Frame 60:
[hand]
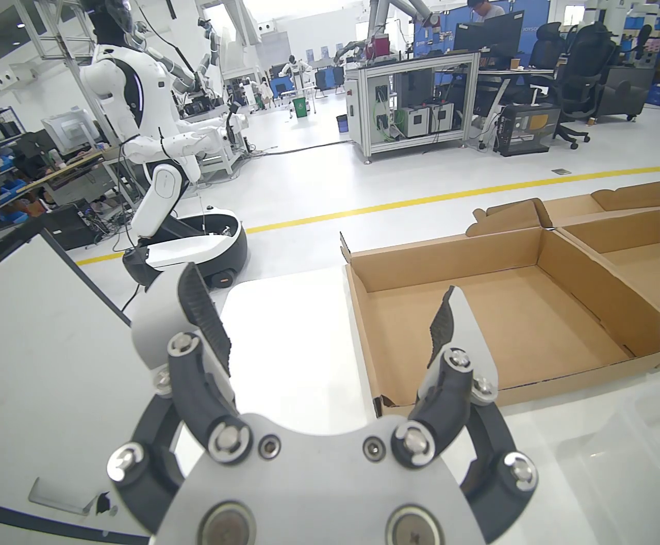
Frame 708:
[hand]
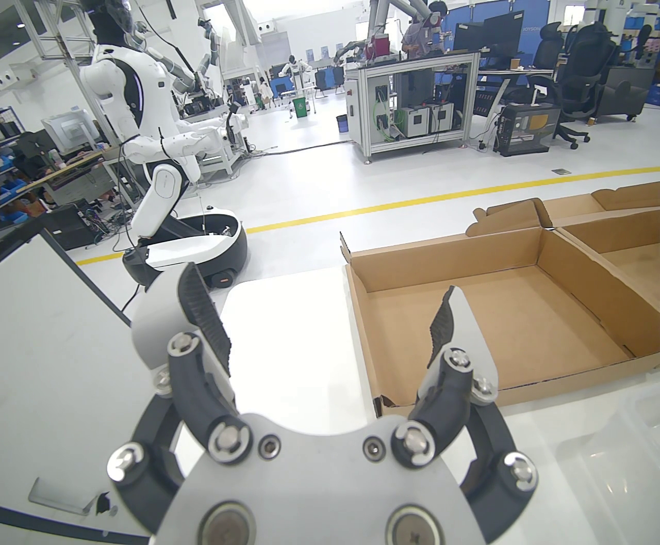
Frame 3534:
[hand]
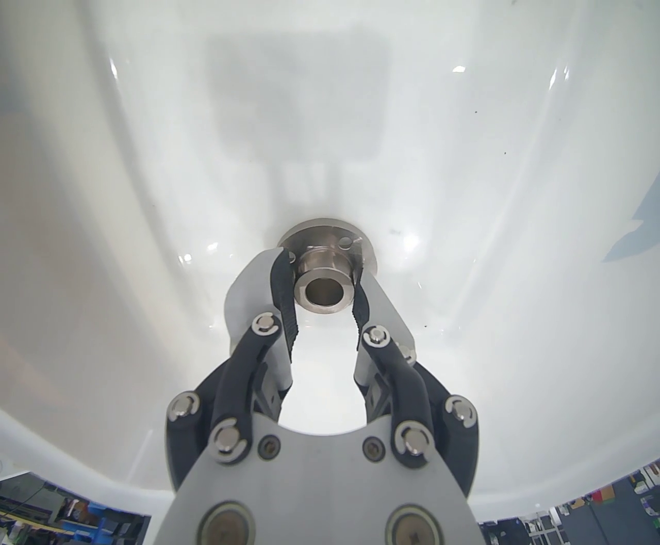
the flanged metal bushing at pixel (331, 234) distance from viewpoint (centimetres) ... 12.2
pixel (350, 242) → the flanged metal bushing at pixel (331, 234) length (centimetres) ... 1.1
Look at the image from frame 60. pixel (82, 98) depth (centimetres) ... 364.0
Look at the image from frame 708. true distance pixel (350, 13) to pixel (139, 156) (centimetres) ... 551.1
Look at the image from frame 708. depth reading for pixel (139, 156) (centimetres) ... 106.4
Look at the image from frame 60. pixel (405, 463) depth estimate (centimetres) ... 5.7
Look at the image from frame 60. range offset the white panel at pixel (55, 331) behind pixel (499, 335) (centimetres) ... 6.8
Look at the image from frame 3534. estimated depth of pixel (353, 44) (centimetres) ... 8.2
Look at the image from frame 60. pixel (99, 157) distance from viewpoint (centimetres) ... 327.1
